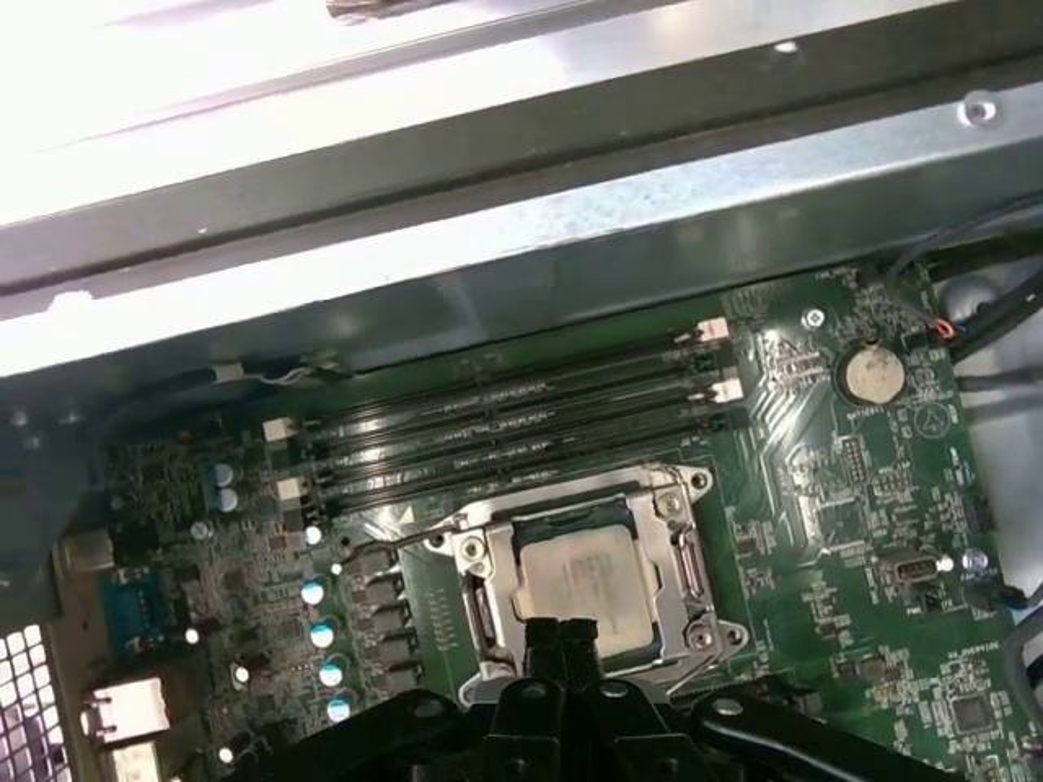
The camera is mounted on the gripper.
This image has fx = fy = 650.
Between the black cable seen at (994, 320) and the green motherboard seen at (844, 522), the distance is 9.3 cm.
